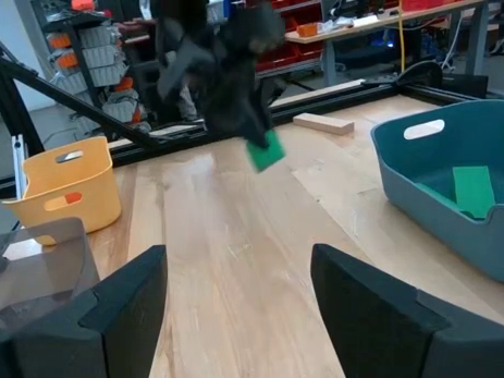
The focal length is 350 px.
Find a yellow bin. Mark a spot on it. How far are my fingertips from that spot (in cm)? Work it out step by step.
Where the fingertips would meet: pixel (237, 257), depth ≈ 10.9 cm
Yellow bin: pixel (73, 186), depth ≈ 42.8 cm
Ahead = object depth - fingertip depth = 42.8 - 10.9 = 31.9 cm
Right of the fingertips ≈ -16.9 cm
Down from the fingertips ≈ -3.1 cm
Total distance = √(ahead² + right² + down²) = √(31.9² + (-16.9)² + (-3.1)²) = 36.2 cm
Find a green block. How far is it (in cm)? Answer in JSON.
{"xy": [471, 175], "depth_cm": 35.1}
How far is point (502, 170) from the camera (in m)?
0.364
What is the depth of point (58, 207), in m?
0.436
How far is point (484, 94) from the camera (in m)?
2.547
